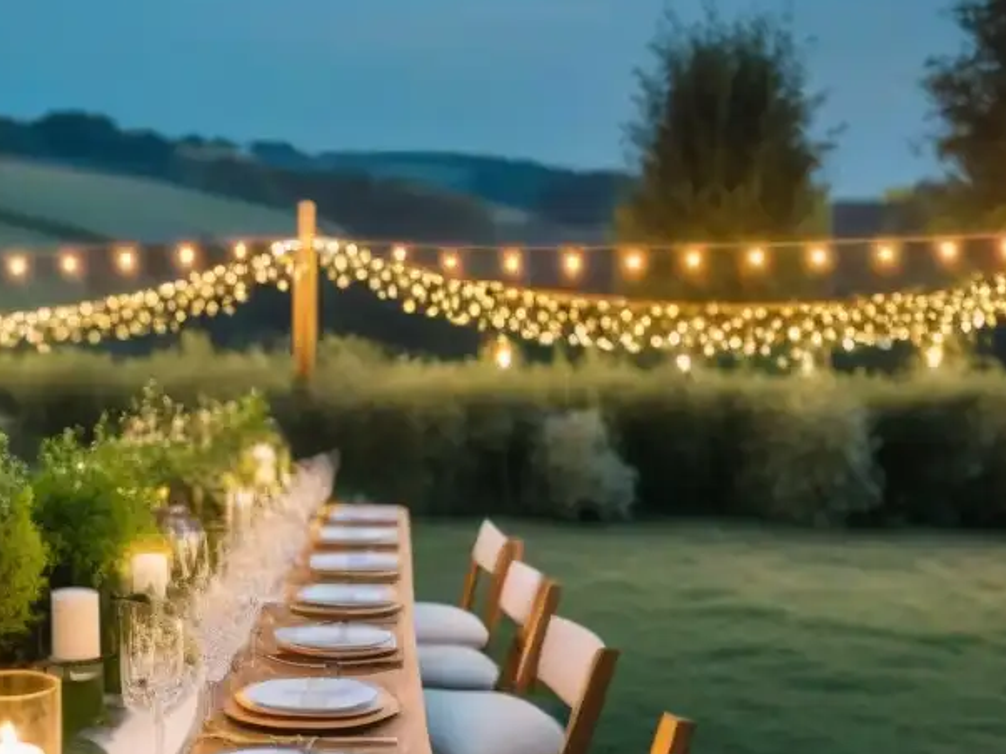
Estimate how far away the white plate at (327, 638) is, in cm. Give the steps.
Edges: (274, 638), (396, 638)
Physical span ≈ 25.9 cm
Span in the image = 396 − 274 = 122 px
Focal length ≈ 1430 px
Depth = focal length × physical span / span in the image = 1430 × 25.9 / 122 = 303.6 cm
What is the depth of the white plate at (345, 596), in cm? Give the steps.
Edges: (291, 599), (398, 599)
Physical span ≈ 26.4 cm
Span in the image = 398 − 291 = 107 px
Depth = focal length × physical span / span in the image = 1430 × 26.4 / 107 = 352.8 cm
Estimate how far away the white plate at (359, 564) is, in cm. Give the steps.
Edges: (308, 563), (399, 562)
Physical span ≈ 26.5 cm
Span in the image = √((399 − 308)² + (563 − 562)²) = 91 px
Depth = focal length × physical span / span in the image = 1430 × 26.5 / 91 = 416.4 cm
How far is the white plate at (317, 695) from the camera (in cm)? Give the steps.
Edges: (237, 695), (379, 698)
Physical span ≈ 24.9 cm
Span in the image = √((379 − 237)² + (698 − 695)²) = 142 px
Depth = focal length × physical span / span in the image = 1430 × 24.9 / 142 = 250.8 cm
